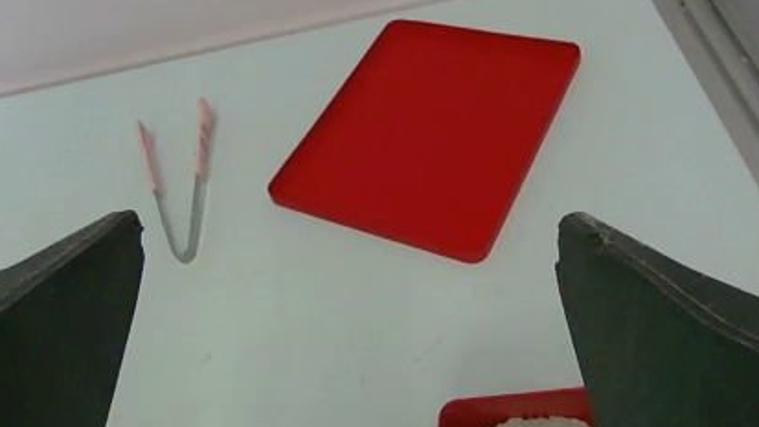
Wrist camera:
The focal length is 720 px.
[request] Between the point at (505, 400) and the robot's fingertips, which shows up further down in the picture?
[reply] The point at (505, 400)
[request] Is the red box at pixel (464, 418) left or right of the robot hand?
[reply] Right
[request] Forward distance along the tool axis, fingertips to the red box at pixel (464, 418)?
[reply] 2.1 in
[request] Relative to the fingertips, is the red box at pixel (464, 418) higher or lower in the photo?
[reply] Lower
